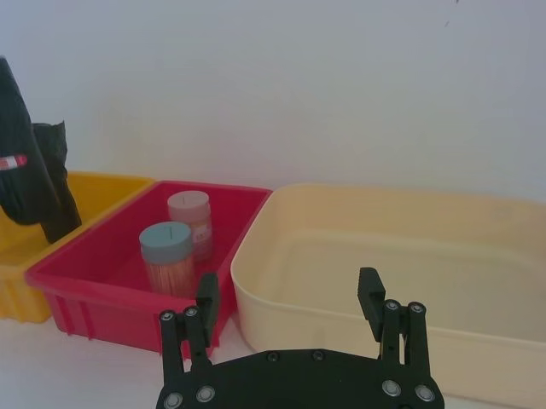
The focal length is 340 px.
(1) Estimate how far from the lens the spot at pixel [278, 341] is. Give it in millimeters. Format: JSON
Solution: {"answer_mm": 270}
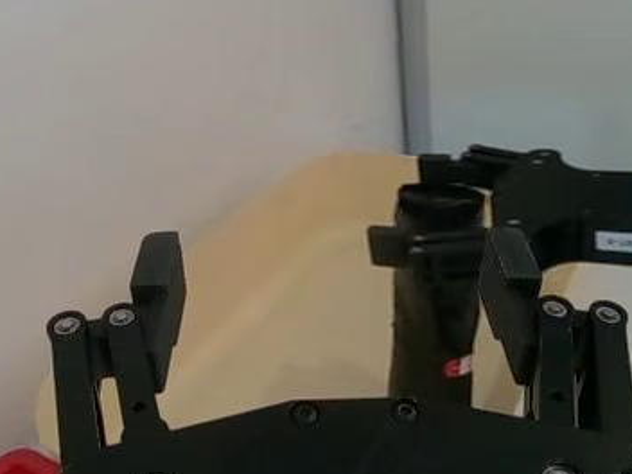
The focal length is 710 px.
(2) Estimate how far from the lens the spot at pixel [63, 184] is. Give it in millimeters. Format: JSON
Solution: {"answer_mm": 473}
